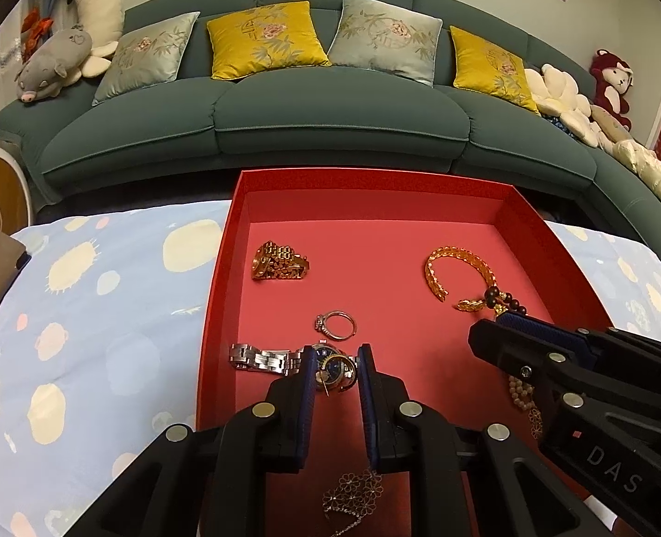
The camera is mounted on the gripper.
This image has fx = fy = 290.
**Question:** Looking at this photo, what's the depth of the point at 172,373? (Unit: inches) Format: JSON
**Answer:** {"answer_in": 5.5}

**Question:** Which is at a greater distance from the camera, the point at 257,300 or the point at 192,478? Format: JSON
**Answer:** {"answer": "point at 257,300"}

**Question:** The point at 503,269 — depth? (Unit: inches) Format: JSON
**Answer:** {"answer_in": 8.4}

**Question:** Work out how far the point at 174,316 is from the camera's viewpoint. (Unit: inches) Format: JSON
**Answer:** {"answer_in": 6.4}

